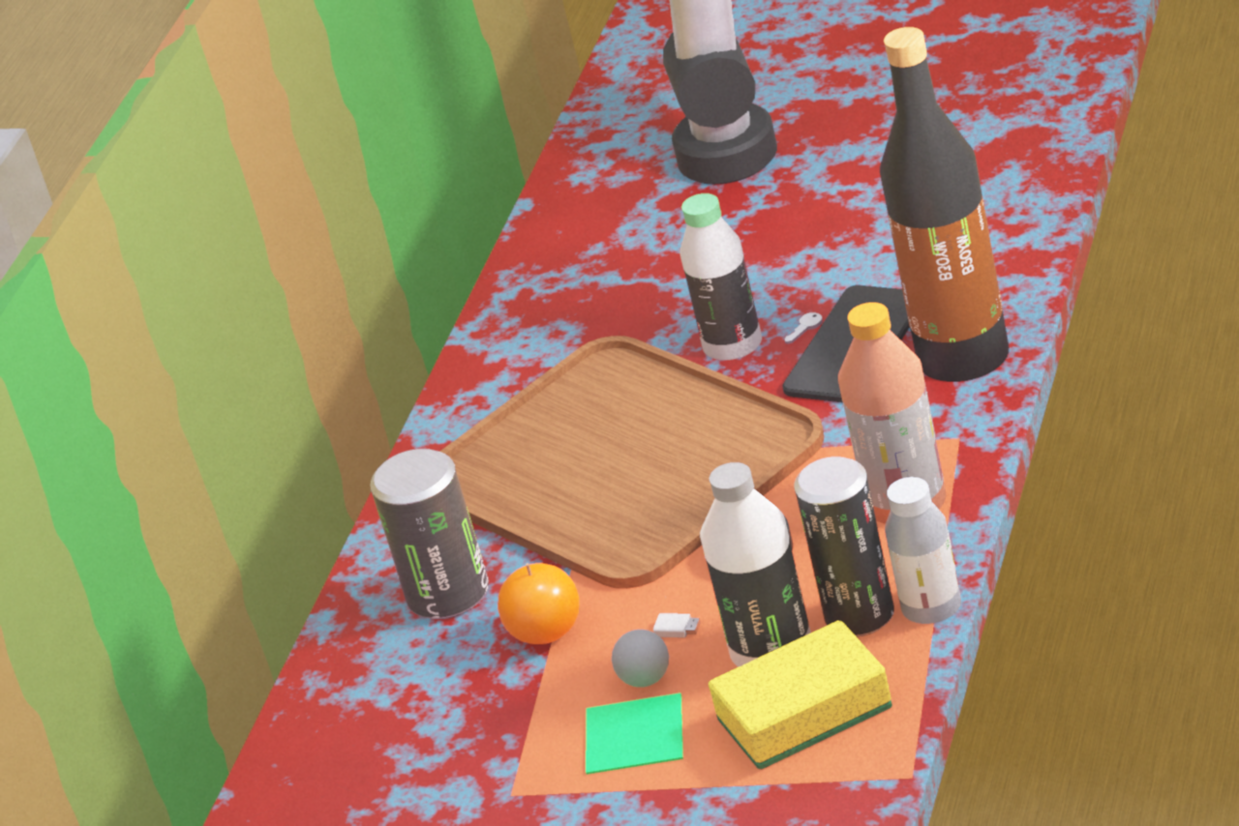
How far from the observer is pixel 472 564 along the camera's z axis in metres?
2.735

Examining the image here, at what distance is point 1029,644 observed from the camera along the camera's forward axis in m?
3.745

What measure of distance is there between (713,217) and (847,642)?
46.4 cm

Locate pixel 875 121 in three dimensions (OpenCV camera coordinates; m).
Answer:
(0.231, -0.263, 3.205)

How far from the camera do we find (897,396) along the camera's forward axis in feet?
8.713

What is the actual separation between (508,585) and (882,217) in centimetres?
58.8

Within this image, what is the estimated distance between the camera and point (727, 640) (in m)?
2.623

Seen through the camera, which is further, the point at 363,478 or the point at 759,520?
the point at 363,478

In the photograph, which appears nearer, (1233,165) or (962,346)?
(962,346)

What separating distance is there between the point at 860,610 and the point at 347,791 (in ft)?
1.309

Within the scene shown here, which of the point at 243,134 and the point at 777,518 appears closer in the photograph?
the point at 777,518

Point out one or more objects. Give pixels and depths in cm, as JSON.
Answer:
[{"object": "bottle", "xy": [888, 409], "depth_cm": 266.0}, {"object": "sponge", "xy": [800, 694], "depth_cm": 253.1}]

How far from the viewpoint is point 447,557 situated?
2713 mm

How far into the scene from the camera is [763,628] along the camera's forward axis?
8.501 ft

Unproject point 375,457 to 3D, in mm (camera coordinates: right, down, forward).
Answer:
(-227, 42, 3306)

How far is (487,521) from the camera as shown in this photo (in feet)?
9.261

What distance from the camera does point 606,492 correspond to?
9.291 feet

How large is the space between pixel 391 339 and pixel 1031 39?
658mm
